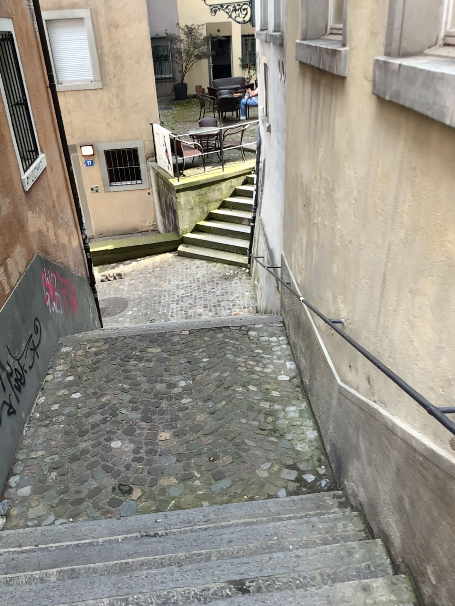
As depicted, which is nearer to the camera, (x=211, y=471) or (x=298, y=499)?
(x=298, y=499)

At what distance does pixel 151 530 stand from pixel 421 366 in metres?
1.90

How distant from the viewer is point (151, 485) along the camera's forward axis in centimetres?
350

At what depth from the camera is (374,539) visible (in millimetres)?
2596

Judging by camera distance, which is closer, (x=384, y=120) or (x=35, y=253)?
(x=384, y=120)

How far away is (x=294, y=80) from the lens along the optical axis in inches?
154

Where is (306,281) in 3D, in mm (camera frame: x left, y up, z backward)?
(-636, 118, -4039)

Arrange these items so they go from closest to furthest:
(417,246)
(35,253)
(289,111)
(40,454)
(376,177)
(417,246), (376,177), (40,454), (289,111), (35,253)

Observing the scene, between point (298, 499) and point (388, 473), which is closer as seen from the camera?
point (388, 473)

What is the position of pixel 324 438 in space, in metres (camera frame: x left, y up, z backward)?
(-0.72, -1.04, -3.69)

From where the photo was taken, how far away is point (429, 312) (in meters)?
1.86

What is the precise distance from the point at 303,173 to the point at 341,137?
1.01 m

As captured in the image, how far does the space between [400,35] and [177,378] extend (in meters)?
3.37

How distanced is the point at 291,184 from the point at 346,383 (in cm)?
191

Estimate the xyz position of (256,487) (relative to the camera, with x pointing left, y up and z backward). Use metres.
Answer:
(-0.20, -1.31, -3.43)

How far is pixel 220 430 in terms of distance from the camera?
4.01 metres

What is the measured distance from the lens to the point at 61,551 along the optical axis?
2.78 m

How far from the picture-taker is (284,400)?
4.32 m

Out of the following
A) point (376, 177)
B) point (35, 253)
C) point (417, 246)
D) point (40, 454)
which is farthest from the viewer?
point (35, 253)

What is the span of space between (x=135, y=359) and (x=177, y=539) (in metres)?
2.33

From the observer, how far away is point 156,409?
4270 mm

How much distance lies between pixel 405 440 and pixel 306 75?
2.64 meters

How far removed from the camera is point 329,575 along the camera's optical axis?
235 centimetres
